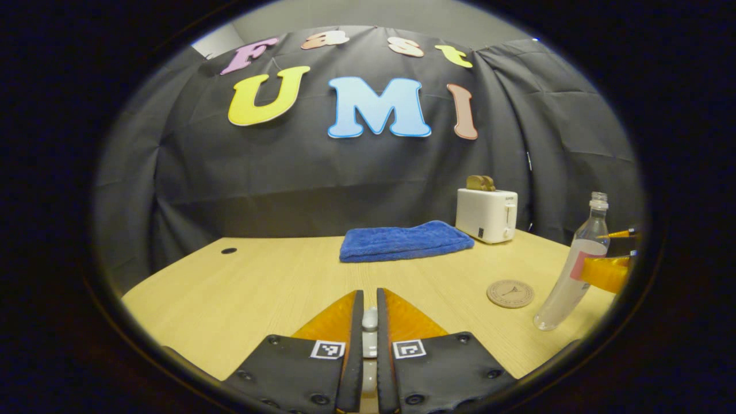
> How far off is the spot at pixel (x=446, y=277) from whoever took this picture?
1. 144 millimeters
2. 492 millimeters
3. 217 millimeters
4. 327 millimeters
4.
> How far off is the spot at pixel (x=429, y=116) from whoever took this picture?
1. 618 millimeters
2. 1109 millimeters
1.
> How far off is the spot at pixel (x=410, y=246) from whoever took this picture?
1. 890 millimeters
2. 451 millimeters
2.
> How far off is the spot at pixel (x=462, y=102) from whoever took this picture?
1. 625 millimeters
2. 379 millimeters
1.
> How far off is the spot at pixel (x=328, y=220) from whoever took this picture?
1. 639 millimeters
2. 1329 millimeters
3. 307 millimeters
1.
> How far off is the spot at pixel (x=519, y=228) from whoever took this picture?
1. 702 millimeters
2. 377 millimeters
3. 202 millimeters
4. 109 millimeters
1.
